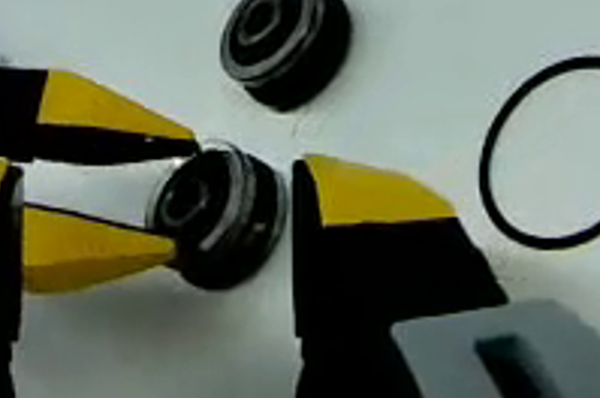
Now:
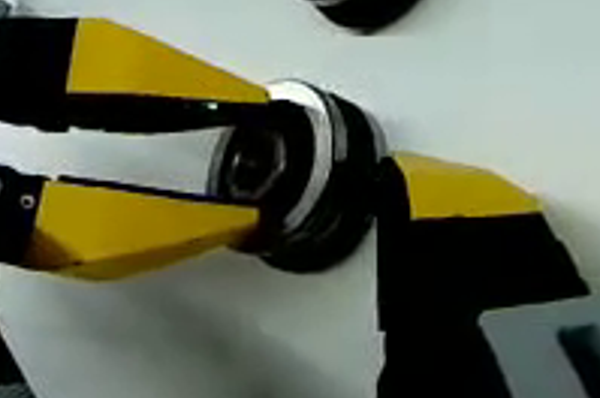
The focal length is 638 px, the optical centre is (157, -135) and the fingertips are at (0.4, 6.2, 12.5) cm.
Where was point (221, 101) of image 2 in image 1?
[158, 136]
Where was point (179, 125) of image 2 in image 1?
[125, 158]
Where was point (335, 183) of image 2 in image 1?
[243, 216]
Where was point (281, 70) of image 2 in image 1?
[210, 133]
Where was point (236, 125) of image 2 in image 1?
[171, 172]
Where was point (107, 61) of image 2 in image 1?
[70, 103]
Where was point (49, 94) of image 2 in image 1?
[23, 125]
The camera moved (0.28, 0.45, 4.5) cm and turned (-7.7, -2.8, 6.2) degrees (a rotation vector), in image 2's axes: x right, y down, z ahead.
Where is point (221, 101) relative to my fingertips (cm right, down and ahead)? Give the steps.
Same point in image 1: (158, 136)
Lens distortion: too large to triangulate
Estimated depth ≈ 13.4 cm
Right of the camera ≈ 1.4 cm
Down from the camera ≈ 5.2 cm
From the fingertips = (right, down, depth) − fingertips = (1.4, 5.2, 13.4) − (0.4, 6.2, 12.5) = (1.0, -1.0, 0.9) cm
Would the fingertips close on that exact spot? maybe
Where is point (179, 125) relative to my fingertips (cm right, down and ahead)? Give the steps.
Same point in image 1: (125, 158)
Lens distortion: too large to triangulate
Estimated depth ≈ 14.0 cm
Right of the camera ≈ 0.5 cm
Down from the camera ≈ 6.0 cm
From the fingertips = (right, down, depth) − fingertips = (0.5, 6.0, 14.0) − (0.4, 6.2, 12.5) = (0.1, -0.2, 1.5) cm
Would the fingertips close on that exact spot? maybe
